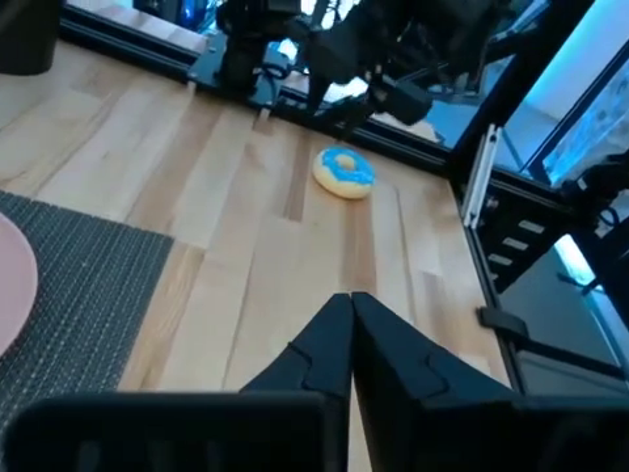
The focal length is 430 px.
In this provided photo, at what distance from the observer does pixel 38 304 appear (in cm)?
30.7

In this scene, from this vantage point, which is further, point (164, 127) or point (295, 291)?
point (164, 127)

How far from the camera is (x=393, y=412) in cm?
6.8

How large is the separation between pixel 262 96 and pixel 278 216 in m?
0.229

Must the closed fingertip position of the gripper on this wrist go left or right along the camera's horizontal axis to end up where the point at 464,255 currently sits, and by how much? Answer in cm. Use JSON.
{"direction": "right", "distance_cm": 18.6}

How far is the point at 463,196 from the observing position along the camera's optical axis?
2.160ft

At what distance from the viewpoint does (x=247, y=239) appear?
433mm

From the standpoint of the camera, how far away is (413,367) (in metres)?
0.066

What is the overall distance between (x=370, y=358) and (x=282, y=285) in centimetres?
32.9

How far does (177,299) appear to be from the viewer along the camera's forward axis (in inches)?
13.90

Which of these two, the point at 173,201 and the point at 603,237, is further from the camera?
the point at 603,237

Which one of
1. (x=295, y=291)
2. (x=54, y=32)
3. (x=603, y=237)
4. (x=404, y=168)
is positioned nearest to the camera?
(x=295, y=291)

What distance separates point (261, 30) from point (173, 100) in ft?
0.482

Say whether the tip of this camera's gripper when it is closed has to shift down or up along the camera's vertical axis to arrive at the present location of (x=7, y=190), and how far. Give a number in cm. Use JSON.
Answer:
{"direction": "up", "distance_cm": 6.0}

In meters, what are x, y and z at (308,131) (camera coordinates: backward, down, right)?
(-0.636, -0.155, -0.009)

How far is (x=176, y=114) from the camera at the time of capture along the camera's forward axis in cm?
54.7

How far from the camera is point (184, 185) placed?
457 millimetres

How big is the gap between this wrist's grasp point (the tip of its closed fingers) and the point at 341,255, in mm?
358

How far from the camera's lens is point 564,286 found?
7.763 ft

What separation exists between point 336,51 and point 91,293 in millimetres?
308

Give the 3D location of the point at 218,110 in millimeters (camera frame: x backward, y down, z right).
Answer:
(-589, -173, -133)

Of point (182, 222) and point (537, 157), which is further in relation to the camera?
point (537, 157)

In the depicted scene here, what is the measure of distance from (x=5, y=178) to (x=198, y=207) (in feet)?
0.559

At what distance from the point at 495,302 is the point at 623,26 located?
11.135 feet

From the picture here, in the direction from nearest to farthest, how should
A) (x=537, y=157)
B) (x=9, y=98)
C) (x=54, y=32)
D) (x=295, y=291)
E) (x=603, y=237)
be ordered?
(x=295, y=291)
(x=9, y=98)
(x=54, y=32)
(x=603, y=237)
(x=537, y=157)

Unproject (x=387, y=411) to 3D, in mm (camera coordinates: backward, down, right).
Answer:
(-71, 30, 12)

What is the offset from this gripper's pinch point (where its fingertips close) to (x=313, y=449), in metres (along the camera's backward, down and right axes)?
(0.074, -0.002, -0.010)
